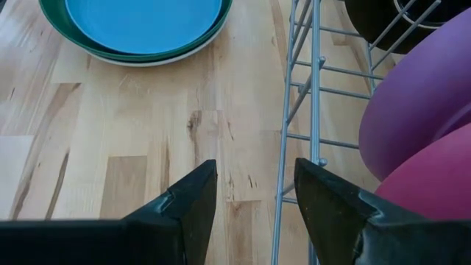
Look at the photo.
> Sweeping sideways from the photo's centre, which direction gets you to the blue plate at <137, 26> before you hit the edge, right or left?
left
> Suppose the image were accidentally flipped left-to-right. On which side of centre would the blue plate at <137, 26> then be, left or right?
right
> With 12 o'clock as straight ahead, which is closer to the direction of the dark green plate at <49, 11> for a viewer at the camera looking where it looks: 3 o'clock or 9 o'clock?
9 o'clock
